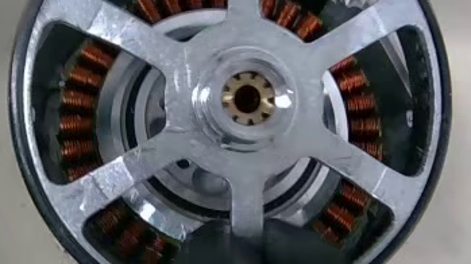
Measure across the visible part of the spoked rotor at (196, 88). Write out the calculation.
Actual size ≈ 8.1 cm
Edges: (10, 108), (445, 62)
Size in pixels = sqrt((445 - 10)^2 + (108 - 62)^2) = 437 px
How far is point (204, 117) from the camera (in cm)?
9.0
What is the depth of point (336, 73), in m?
0.11
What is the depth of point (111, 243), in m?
0.10
